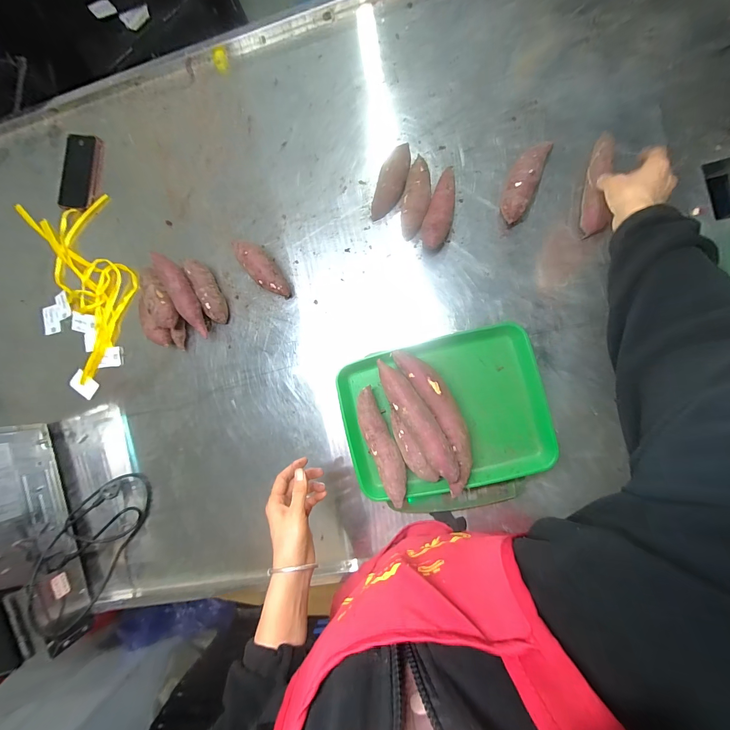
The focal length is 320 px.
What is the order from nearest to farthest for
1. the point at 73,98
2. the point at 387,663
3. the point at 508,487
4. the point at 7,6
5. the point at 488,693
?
the point at 488,693 < the point at 387,663 < the point at 508,487 < the point at 73,98 < the point at 7,6

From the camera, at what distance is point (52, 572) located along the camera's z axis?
0.587m

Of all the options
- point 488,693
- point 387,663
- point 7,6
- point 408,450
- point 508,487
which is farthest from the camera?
point 7,6

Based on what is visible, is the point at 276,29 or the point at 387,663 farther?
the point at 276,29

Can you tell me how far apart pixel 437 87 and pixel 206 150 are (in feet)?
1.580

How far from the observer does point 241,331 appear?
0.647 metres

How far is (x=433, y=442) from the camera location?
41.0 cm

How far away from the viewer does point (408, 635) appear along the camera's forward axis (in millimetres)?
193

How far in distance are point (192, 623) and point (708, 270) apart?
5.141 ft

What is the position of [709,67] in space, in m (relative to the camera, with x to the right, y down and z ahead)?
(0.571, -0.493, 0.523)

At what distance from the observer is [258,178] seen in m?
0.652

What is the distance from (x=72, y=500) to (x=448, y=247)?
3.031 ft

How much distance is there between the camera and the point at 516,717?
0.155 meters

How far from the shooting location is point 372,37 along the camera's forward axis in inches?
23.68

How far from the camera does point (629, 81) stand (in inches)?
21.37

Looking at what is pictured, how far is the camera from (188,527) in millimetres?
622

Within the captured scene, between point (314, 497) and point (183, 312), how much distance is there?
0.406 meters

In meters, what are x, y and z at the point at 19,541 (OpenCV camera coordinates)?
(-0.626, 0.319, 0.572)

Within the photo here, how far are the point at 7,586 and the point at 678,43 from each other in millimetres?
1482

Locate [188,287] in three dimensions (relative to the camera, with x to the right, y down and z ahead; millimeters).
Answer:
(-330, -144, 588)

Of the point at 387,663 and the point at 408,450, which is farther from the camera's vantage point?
the point at 408,450

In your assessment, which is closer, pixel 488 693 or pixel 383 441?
pixel 488 693

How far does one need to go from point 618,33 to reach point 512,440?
722 mm
